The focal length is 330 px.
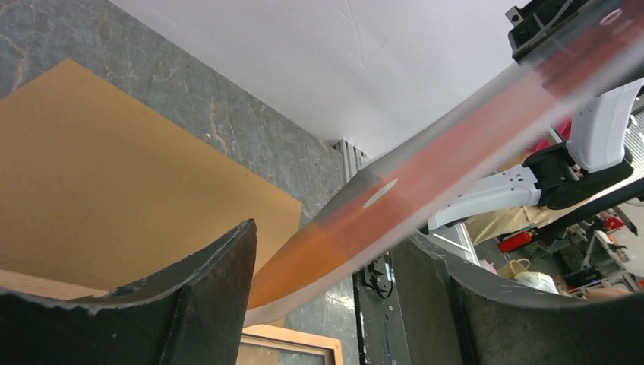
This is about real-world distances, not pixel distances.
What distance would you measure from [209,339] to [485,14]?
776 millimetres

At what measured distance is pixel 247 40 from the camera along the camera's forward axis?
66.7 cm

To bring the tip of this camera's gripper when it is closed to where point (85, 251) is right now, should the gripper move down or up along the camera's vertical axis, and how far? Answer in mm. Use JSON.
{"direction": "down", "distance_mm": 50}

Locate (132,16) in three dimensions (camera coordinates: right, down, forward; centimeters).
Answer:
(-34.7, -29.8, 58.0)

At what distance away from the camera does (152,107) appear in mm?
500

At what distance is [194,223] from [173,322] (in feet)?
1.32

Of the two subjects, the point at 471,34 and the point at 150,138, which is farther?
the point at 471,34

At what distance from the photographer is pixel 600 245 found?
314.7cm

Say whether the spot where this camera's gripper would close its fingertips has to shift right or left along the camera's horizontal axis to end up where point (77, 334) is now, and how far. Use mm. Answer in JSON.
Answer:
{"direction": "left", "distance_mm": 32}

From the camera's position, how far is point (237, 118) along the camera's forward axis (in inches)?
24.67

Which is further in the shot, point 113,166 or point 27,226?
point 113,166

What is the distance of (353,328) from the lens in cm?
53.3

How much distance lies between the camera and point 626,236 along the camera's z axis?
292.7cm

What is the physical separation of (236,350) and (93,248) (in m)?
0.31

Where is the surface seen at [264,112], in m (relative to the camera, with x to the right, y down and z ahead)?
(-0.134, -0.153, 0.701)

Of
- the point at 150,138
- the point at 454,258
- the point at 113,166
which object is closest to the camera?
the point at 454,258

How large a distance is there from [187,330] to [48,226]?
0.35 m

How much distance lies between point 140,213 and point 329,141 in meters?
0.56

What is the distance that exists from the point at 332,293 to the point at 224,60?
518mm

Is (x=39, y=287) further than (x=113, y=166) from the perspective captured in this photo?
No

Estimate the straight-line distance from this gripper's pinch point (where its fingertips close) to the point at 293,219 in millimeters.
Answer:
434

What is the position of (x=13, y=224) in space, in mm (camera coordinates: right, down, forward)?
(-293, 38, 305)

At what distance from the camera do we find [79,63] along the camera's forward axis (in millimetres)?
454

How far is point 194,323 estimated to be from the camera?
0.241 feet

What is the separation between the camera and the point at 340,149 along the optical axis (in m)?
0.85

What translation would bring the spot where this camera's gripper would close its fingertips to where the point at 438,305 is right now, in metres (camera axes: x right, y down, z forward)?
(0.029, 0.012, -0.069)

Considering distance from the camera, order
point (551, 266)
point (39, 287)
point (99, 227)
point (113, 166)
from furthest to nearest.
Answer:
point (551, 266) > point (113, 166) > point (99, 227) > point (39, 287)
